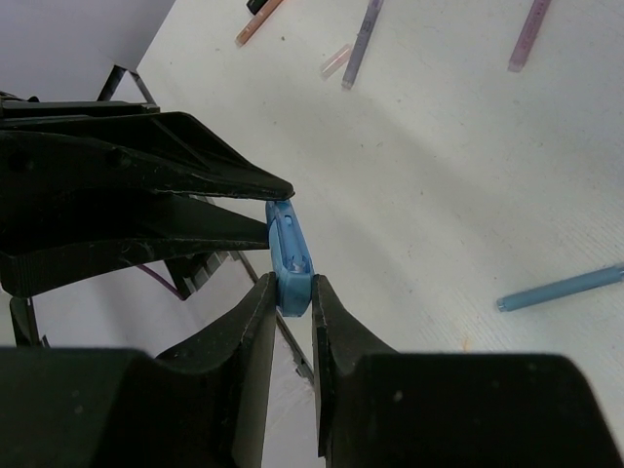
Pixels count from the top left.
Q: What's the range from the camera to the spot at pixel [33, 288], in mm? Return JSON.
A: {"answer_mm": 159}
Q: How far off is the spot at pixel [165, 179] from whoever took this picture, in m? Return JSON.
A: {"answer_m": 0.168}
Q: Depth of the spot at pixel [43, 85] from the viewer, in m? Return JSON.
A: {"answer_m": 0.630}
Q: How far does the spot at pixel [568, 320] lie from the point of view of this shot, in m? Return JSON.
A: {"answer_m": 0.277}
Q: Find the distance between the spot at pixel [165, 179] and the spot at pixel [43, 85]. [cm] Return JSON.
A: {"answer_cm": 64.4}
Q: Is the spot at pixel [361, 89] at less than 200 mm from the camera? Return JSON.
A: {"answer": false}
